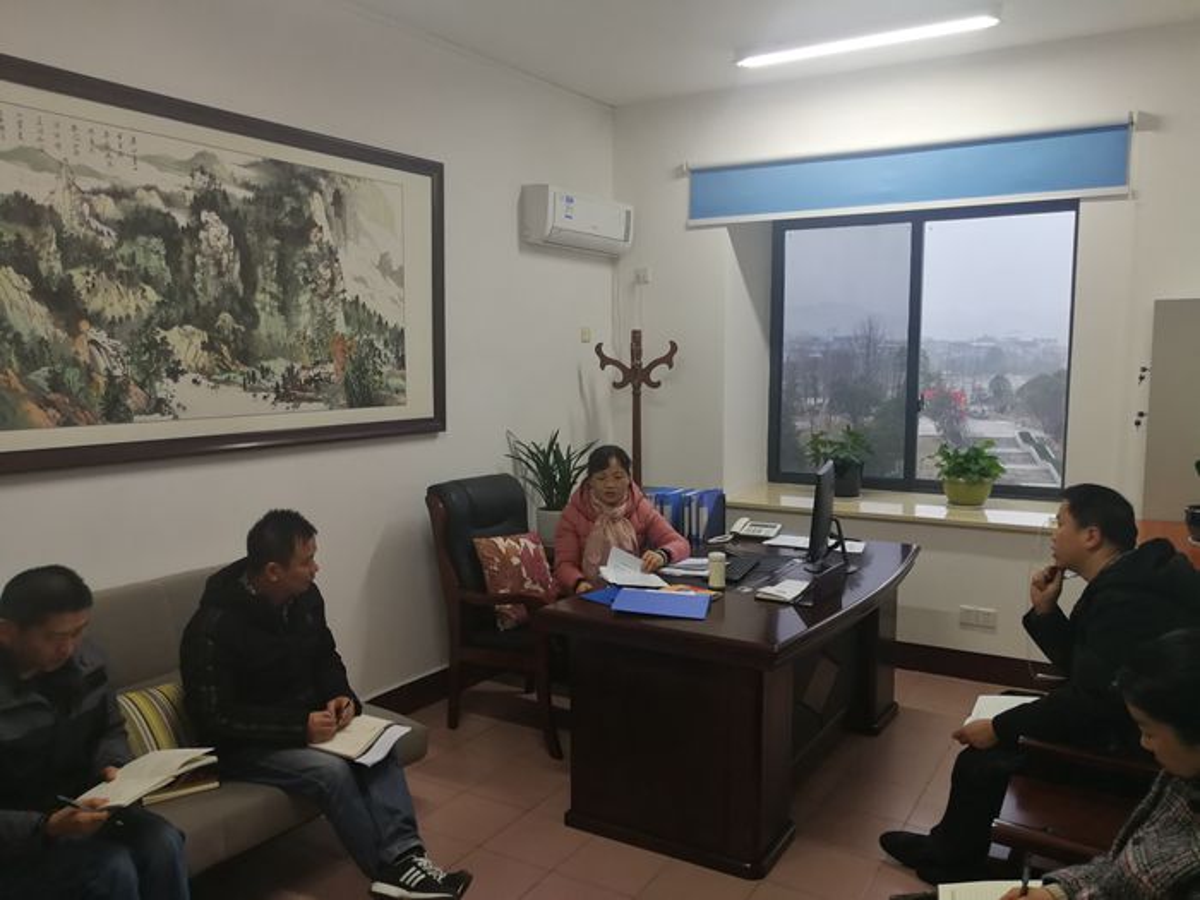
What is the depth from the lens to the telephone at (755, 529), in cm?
446.3
